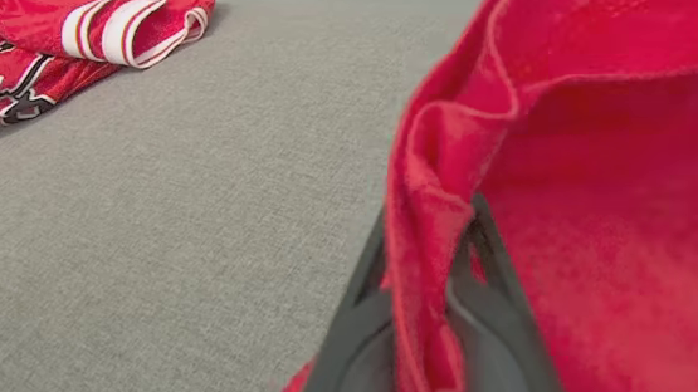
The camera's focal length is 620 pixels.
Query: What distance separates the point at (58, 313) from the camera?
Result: About 31.2 cm.
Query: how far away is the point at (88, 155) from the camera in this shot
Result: About 40.7 cm.
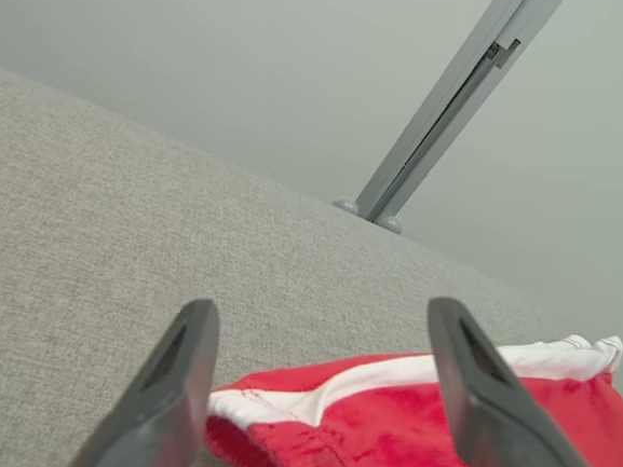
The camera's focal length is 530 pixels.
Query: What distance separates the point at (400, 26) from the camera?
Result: About 56.2 cm.
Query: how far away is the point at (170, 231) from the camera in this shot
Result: About 24.9 cm.
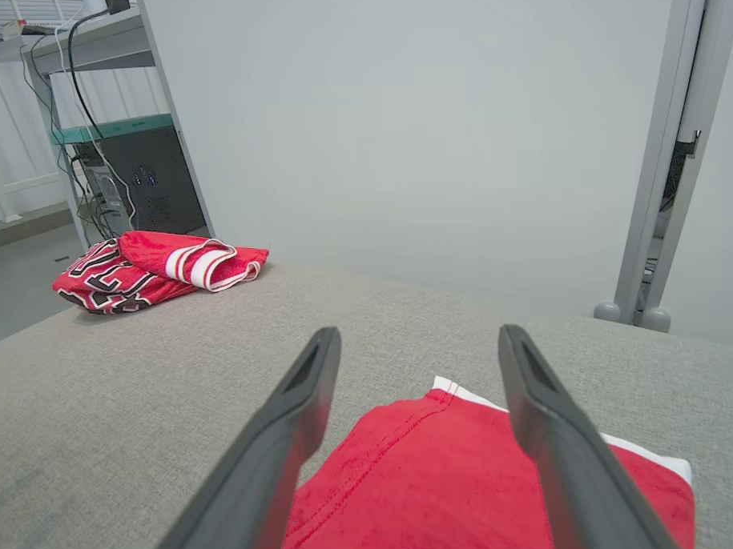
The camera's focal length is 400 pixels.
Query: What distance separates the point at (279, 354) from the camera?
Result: About 34.7 cm.
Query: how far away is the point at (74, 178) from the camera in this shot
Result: About 155.6 cm.
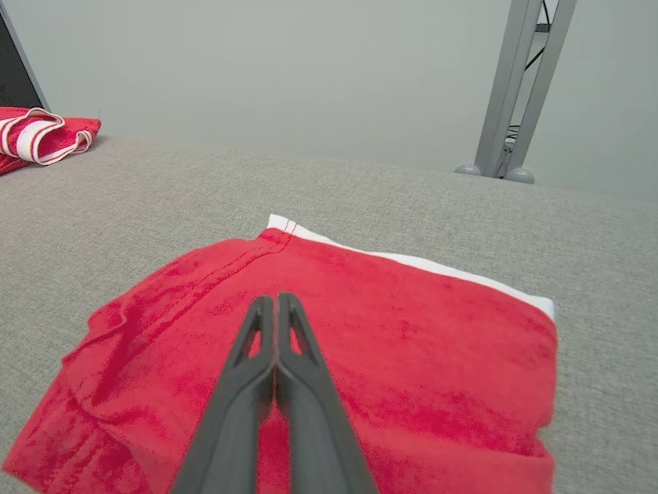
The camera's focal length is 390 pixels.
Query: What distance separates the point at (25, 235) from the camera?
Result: About 27.0 cm.
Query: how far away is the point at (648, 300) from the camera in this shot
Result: About 23.2 cm.
